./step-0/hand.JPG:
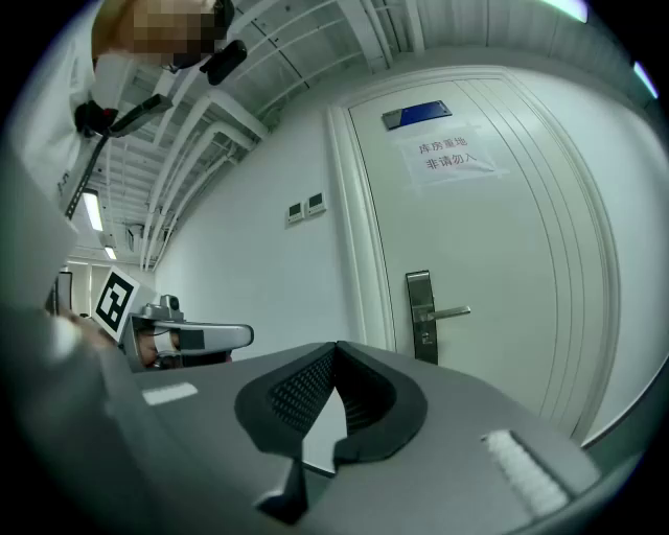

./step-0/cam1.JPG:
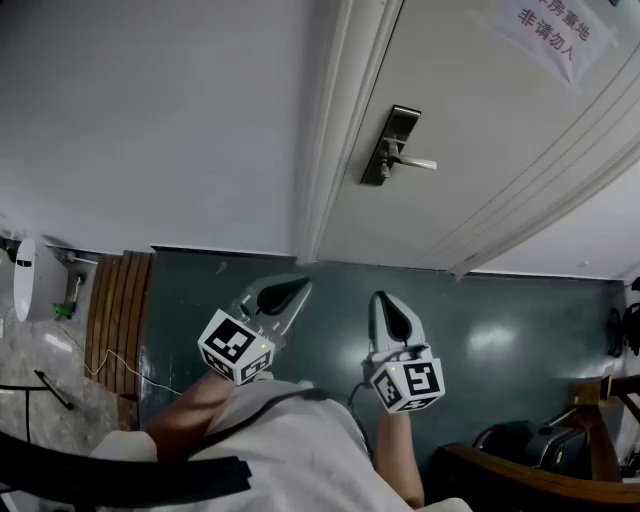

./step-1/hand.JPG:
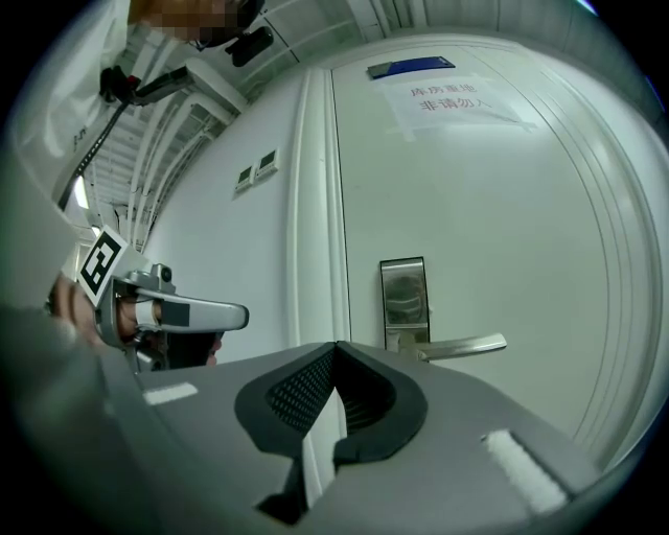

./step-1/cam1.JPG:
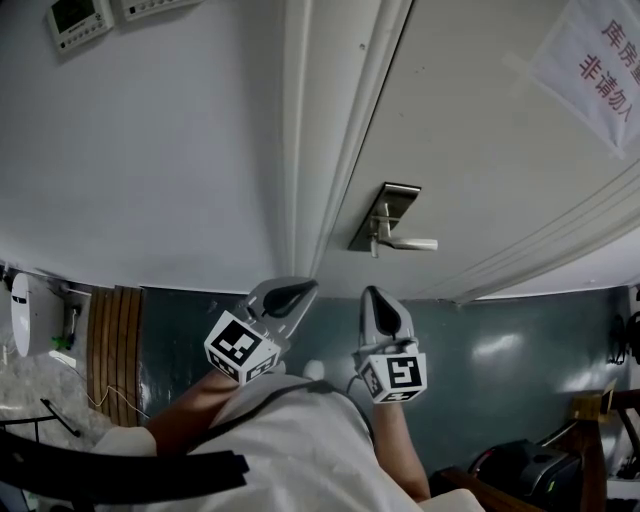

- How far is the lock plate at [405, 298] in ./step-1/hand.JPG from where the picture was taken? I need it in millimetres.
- 227 millimetres
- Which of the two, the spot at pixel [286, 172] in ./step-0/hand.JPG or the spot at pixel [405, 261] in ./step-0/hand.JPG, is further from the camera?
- the spot at pixel [286, 172] in ./step-0/hand.JPG
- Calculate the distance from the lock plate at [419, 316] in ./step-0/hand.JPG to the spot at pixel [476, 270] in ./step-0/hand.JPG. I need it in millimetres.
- 221 millimetres
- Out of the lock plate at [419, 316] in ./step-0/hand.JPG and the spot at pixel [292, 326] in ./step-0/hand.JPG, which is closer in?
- the lock plate at [419, 316] in ./step-0/hand.JPG
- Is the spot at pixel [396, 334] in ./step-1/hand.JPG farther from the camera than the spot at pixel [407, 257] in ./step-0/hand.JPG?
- no
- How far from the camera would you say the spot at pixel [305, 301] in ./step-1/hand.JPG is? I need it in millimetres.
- 283 millimetres
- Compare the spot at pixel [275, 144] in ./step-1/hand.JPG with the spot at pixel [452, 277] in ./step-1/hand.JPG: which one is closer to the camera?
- the spot at pixel [452, 277] in ./step-1/hand.JPG
